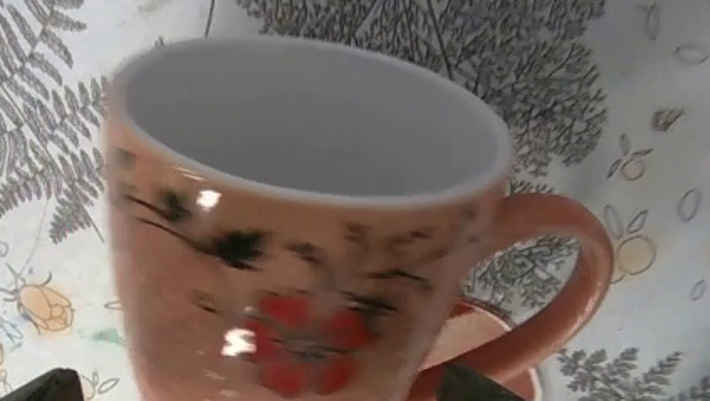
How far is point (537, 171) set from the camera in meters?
0.199

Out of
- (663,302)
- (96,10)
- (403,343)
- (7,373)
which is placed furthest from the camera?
(7,373)

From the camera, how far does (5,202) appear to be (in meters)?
0.210

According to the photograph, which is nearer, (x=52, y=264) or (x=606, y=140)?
(x=606, y=140)

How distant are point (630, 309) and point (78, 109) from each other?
16.4 cm

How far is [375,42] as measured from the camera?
0.621 ft

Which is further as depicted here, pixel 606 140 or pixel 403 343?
pixel 606 140

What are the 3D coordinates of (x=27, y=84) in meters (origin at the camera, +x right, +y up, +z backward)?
(-0.091, 0.032, -0.197)

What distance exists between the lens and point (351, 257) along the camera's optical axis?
0.368 ft

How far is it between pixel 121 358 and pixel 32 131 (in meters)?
0.078

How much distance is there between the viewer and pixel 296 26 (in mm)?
188

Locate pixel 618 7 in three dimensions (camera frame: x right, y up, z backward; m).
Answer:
(0.060, 0.044, -0.184)

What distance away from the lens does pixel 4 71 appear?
19.6cm

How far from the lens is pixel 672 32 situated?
18.5 cm

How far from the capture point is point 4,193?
209 mm

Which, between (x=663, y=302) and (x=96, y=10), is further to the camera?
(x=663, y=302)

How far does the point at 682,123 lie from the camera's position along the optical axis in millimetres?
193

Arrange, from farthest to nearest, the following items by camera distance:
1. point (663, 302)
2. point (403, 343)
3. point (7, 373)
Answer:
point (7, 373) → point (663, 302) → point (403, 343)

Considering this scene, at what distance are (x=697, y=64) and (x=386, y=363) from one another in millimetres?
113

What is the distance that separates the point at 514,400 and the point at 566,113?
9.6 cm

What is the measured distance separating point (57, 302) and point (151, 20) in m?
0.095

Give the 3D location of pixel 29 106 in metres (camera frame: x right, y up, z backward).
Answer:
(-0.092, 0.027, -0.199)
